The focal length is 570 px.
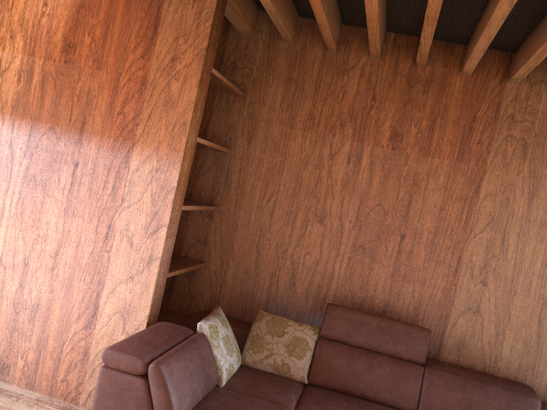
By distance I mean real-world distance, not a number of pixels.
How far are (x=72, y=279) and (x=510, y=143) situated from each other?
264 centimetres

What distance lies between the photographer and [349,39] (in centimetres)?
362

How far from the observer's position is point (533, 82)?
11.2 ft

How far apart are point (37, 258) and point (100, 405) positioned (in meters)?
1.04

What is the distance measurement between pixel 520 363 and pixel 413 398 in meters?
0.75

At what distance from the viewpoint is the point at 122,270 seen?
2996mm

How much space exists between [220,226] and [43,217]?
3.67ft

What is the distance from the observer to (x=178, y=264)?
3.44m

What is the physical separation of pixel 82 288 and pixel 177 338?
2.15 feet

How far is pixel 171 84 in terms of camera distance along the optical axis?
2.95 m

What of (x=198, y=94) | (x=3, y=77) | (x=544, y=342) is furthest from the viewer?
(x=544, y=342)

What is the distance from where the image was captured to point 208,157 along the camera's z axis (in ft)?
12.4

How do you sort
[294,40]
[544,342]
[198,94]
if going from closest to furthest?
[198,94] → [544,342] → [294,40]

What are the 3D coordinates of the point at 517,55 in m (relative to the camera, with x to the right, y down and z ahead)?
(1.41, -0.87, 3.31)

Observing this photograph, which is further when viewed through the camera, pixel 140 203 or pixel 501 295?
pixel 501 295

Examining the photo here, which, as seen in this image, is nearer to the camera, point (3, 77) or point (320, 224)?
point (3, 77)

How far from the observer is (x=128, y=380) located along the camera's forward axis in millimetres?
2378

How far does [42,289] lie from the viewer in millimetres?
3083

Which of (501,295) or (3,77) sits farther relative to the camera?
(501,295)

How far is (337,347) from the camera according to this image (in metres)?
3.32

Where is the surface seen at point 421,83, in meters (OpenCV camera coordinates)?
(0.91, -0.75, 3.53)

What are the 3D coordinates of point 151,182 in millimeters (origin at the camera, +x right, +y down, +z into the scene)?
(-631, -116, 2968)

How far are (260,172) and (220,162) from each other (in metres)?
0.28
